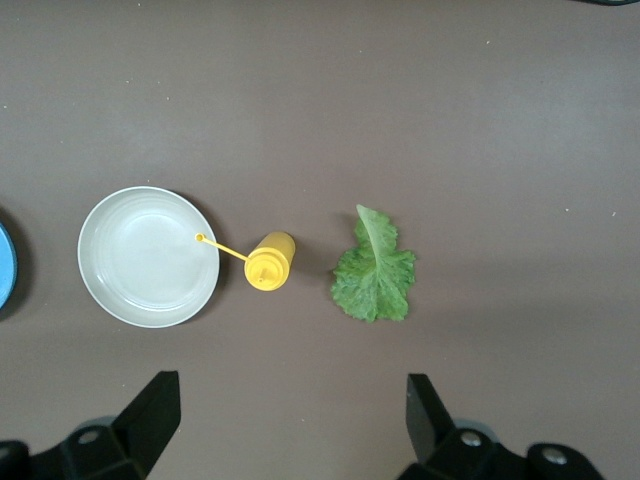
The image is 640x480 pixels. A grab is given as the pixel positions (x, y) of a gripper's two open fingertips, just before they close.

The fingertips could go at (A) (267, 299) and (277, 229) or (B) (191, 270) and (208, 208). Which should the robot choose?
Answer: A

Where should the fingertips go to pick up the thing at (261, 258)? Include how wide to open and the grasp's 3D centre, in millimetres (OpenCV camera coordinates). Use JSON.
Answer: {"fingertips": [[256, 295], [275, 230]], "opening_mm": 76, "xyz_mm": [-62, 24, 425]}

